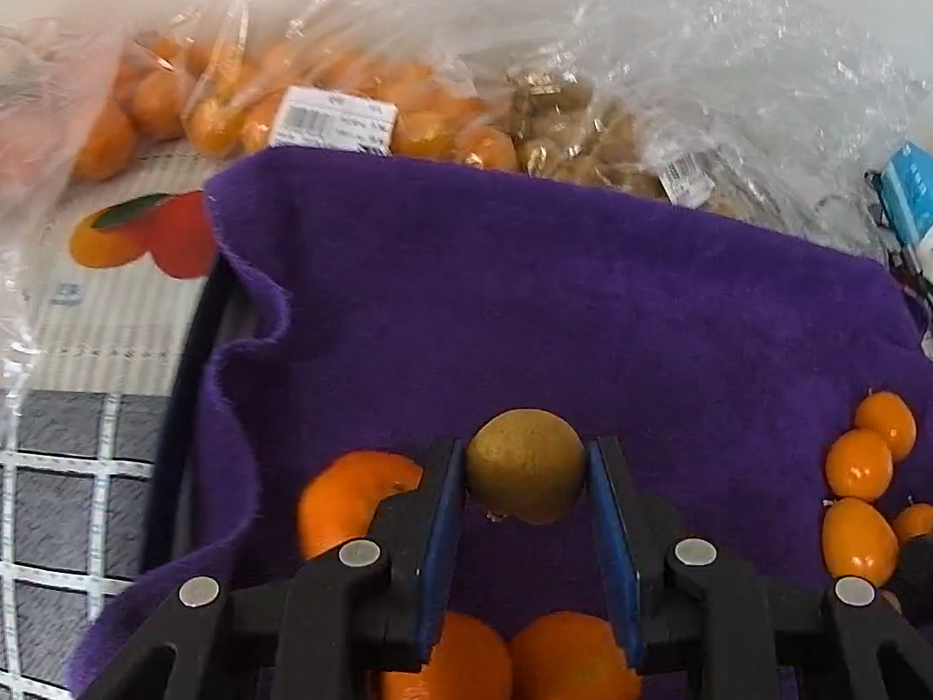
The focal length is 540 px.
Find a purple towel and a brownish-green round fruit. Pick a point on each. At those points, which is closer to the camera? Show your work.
Purple towel: at (424, 297), depth ≈ 20.3 cm
Brownish-green round fruit: at (525, 463), depth ≈ 10.7 cm
Depths: 10.7 < 20.3
Answer: brownish-green round fruit
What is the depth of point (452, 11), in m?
0.239
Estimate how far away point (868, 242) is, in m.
0.335
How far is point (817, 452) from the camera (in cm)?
21.1
